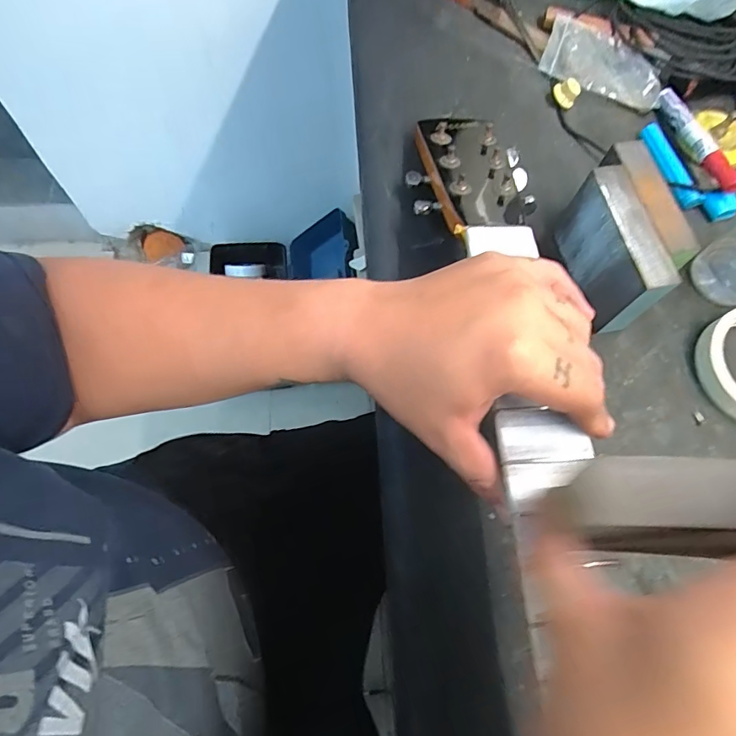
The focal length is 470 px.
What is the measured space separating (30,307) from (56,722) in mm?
216

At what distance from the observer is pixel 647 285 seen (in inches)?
11.73

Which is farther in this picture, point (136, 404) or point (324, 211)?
point (324, 211)

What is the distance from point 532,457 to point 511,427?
1.9cm

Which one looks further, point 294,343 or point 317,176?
point 317,176

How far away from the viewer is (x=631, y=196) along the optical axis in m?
0.322

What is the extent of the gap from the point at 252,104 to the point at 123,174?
0.414 meters

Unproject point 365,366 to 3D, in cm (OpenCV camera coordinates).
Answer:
(-0.1, 0.0, 24.7)

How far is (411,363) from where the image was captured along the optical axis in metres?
0.234

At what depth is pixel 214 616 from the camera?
333 mm

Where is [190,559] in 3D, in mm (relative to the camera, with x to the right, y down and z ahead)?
(-129, 141, 346)

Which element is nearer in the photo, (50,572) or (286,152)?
(50,572)

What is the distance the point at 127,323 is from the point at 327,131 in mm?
815

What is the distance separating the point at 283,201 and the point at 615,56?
80.9cm

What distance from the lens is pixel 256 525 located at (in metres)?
0.539

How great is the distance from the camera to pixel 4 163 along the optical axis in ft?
3.830

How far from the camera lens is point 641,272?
0.986 feet

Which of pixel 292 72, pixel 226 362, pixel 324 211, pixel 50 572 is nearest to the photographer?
pixel 50 572

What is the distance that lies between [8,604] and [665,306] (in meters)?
0.455

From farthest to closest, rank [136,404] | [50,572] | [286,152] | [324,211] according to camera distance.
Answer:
[324,211], [286,152], [136,404], [50,572]

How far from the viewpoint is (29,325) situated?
0.914 ft

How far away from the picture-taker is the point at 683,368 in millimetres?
353

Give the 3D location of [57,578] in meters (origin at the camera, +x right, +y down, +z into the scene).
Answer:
(-0.144, 0.099, 0.223)
